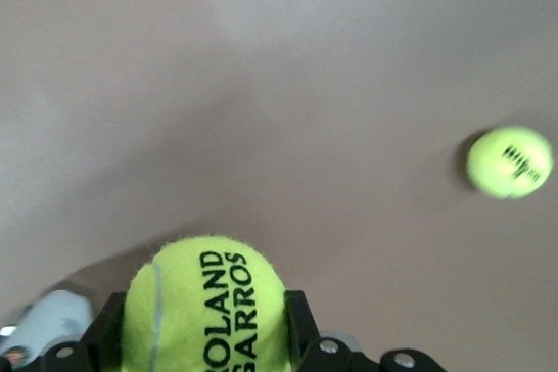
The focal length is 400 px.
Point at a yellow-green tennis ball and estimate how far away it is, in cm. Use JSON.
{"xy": [204, 324], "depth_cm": 11.7}
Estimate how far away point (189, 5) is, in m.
0.394
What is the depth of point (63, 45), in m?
0.412
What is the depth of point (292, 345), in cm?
12.8
